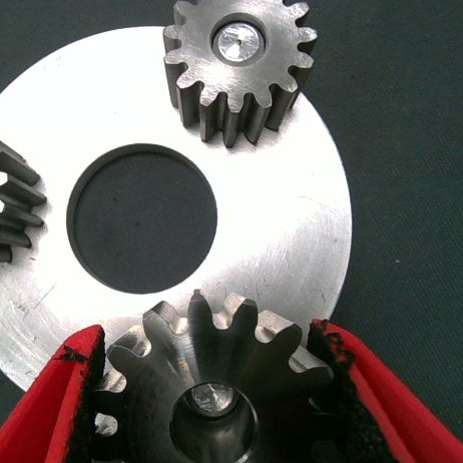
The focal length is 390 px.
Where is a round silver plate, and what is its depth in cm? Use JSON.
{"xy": [90, 100], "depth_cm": 13.2}
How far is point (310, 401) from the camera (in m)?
0.075
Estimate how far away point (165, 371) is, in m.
0.077
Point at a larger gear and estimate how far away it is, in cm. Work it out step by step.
Pixel: (203, 393)
Endpoints: (99, 385), (323, 388)
Size in the image = √((323 − 99)² + (388 − 385)²) = 224 px
True size ≈ 4.5 cm
Distance = focal length × true size ÷ size in the image = 390 × 4.5 ÷ 224 = 7.8 cm
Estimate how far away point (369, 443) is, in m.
0.067
